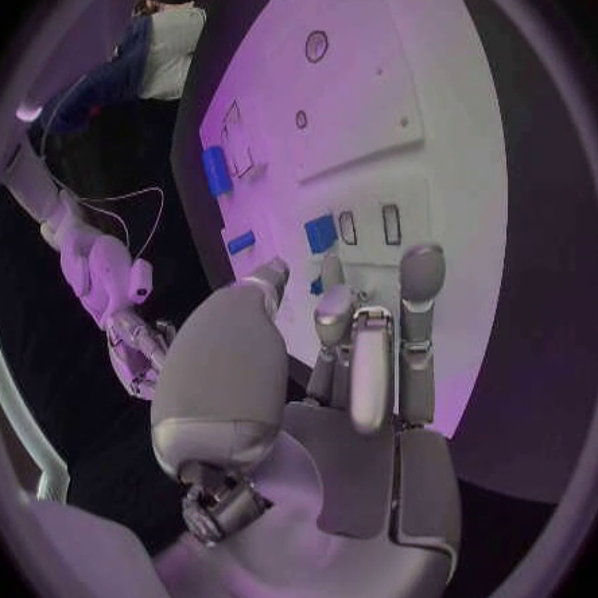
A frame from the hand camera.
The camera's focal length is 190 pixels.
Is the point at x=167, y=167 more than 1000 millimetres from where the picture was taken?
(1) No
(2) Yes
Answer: (1)
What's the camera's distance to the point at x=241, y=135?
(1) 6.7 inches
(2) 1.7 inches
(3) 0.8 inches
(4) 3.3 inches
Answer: (1)
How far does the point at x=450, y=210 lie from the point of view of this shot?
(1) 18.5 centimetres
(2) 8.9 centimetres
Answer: (2)
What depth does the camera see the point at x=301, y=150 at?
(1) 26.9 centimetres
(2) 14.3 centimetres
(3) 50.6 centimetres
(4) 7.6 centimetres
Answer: (2)
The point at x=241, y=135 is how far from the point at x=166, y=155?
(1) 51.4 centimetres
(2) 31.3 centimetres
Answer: (1)
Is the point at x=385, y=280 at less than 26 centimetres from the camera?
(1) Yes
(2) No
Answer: (1)
